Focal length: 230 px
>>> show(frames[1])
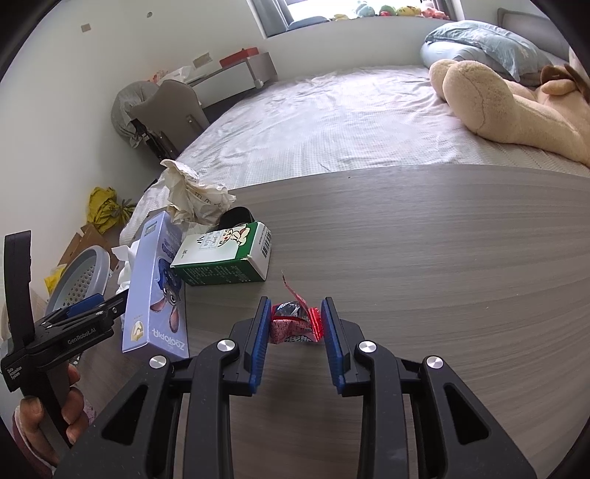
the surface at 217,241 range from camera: 17.1 centimeters
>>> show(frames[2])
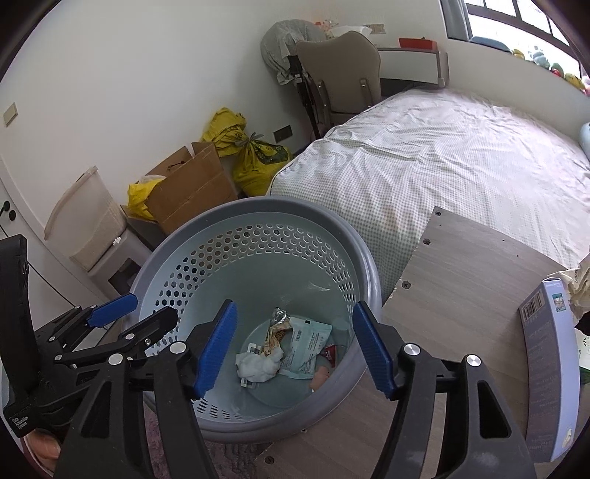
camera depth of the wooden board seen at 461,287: 16.0 centimeters
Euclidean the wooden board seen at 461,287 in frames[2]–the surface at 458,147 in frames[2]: 53.3 centimeters
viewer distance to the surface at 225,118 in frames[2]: 106.0 centimeters
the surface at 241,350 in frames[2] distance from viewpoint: 40.7 centimeters
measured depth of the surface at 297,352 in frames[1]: 12.7 centimeters
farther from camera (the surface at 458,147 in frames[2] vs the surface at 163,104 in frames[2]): The surface at 163,104 in frames[2]
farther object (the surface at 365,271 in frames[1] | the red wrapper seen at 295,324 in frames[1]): The surface at 365,271 in frames[1]
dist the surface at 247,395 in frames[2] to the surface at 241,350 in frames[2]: 9.8 centimeters
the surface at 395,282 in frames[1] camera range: 13.5 centimeters
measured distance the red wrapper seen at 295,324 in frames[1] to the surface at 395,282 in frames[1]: 7.2 centimeters
